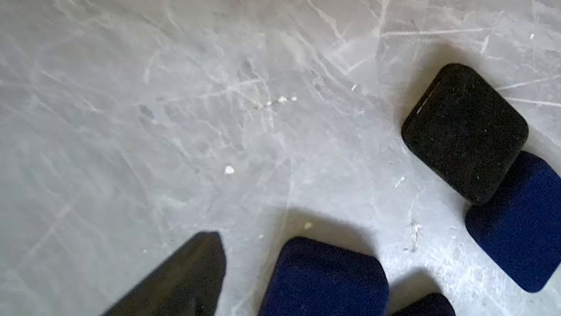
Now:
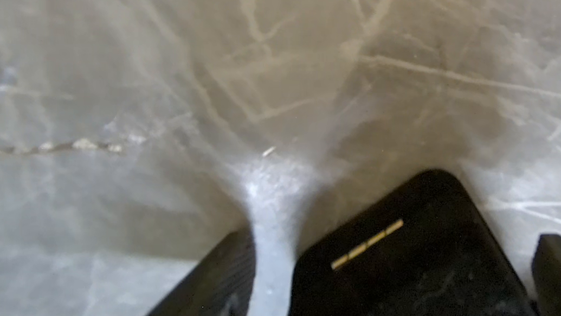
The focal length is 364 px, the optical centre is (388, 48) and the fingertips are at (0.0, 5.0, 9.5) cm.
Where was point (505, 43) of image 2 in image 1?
[440, 12]
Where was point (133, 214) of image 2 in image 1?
[303, 131]
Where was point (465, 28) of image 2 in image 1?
[420, 10]
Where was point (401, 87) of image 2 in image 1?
[402, 44]
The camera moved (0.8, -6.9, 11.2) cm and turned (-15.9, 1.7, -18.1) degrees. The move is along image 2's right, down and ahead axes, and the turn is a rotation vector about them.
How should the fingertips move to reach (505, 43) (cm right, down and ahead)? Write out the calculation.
In image 1: (440, 12)
Lens distortion: small
Corrected for the turn = (440, 12) rotated by (15.9, -1.7, 18.1) degrees = (458, -76)
Disparity in y = -76 - 43 = -119 px
Pixels from centre = -76 - 48 = -124 px
Depth = (focal length * move down - pixels from centre * move ahead) / disparity = (364 * (-6.9) - (-124) * 11.2) / (-119) = (-2511.6 - (-1388.8)) / (-119) = -1122.8 / (-119) = 9.4 cm
Right of the camera = (x - centre x) * depth / focal length = (505 - 388) * 9.4 / 364 = 3.0 cm
Down from the camera = (y - centre y) * depth / focal length = (43 - 48) * 9.4 / 364 = -0.1 cm
Offset = (right, down, depth) - fingertips = (3.0, -0.1, 9.4) - (0.0, 5.0, 9.5) = (3.0, -5.1, -0.1) cm
Would the fingertips close on that exact spot? no
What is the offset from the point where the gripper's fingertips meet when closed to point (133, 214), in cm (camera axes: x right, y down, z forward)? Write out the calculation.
In image 1: (303, 131)
Lens distortion: small
Corrected for the turn = (303, 131) rotated by (15.9, -1.7, 18.1) degrees = (287, -1)
Disparity in y = -1 - 214 = -215 px
Pixels from centre = -1 - 48 = -49 px
Depth = (focal length * move down - pixels from centre * move ahead) / disparity = (364 * (-6.9) - (-49) * 11.2) / (-215) = (-2511.6 - (-548.8)) / (-215) = -1962.8 / (-215) = 9.1 cm
Right of the camera ≈ -6.4 cm
Down from the camera ≈ 3.9 cm
Offset = (right, down, depth) - fingertips = (-6.4, 3.9, 9.1) - (0.0, 5.0, 9.5) = (-6.4, -1.1, -0.4) cm
Would the fingertips close on that exact spot? no
